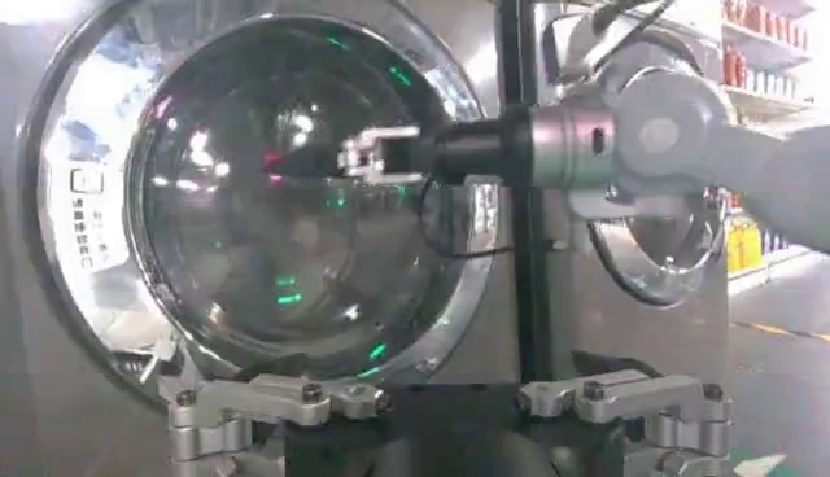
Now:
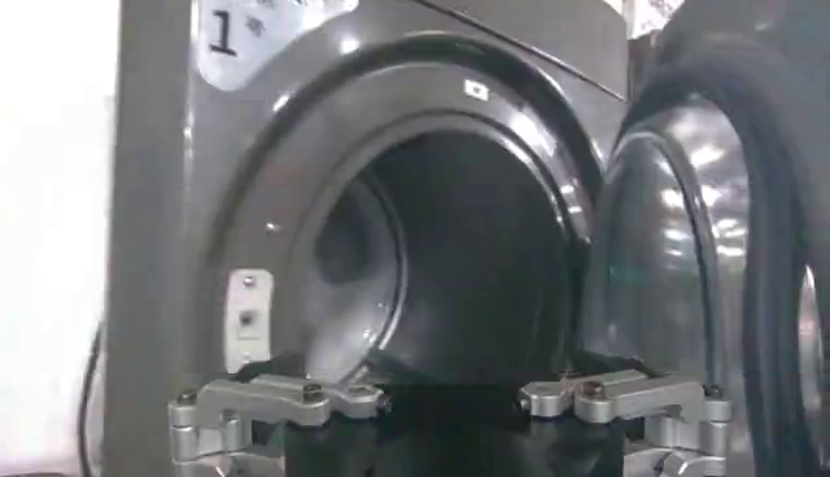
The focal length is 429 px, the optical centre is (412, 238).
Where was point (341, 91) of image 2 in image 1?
[135, 18]
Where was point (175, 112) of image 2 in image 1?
out of view
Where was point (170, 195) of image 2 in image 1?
out of view
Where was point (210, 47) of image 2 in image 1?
out of view
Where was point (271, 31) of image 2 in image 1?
out of view
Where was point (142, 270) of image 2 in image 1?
out of view
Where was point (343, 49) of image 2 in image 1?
out of view
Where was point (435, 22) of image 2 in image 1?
out of view
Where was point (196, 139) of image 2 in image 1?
out of view
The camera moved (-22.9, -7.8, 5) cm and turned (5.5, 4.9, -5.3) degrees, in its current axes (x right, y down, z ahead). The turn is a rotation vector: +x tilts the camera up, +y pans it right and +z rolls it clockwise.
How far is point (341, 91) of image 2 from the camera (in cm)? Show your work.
Same point in image 1: (135, 18)
Lens distortion: small
Without the rotation = (135, 18) rotated by (-5.5, -4.9, 5.3) degrees = (115, 31)
Parallax in x = 115 - 341 = -226 px
Pixels from centre = 115 - 412 = -297 px
Depth = (focal length * move right - pixels from centre * move ahead) / parallax = (429 * (-22.9) - (-297) * 5) / (-226) = (-9824.1 - (-1485)) / (-226) = -8339.1 / (-226) = 36.9 cm
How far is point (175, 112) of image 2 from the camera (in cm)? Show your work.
Same point in image 1: out of view, so can't triangulate
Estimated depth ≈ 29.9 cm
